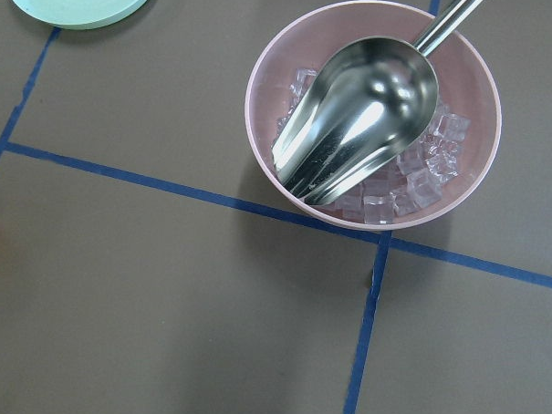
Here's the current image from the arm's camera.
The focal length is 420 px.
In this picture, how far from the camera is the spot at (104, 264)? 0.402 metres.
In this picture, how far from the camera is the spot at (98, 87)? 0.452 metres.
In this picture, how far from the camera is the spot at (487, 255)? 0.389 metres.
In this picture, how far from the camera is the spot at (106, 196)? 0.419 metres.
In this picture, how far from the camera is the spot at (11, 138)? 0.440 metres.
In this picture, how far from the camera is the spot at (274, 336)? 0.379 metres.
